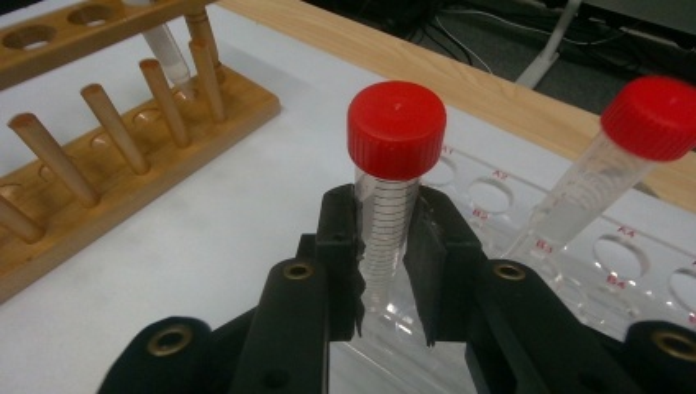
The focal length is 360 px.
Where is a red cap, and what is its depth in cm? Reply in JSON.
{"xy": [398, 117], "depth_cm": 5.9}
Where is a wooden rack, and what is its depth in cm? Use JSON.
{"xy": [96, 178], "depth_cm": 20.8}
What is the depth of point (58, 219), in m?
0.191
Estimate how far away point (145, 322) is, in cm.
17.5
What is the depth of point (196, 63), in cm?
20.5
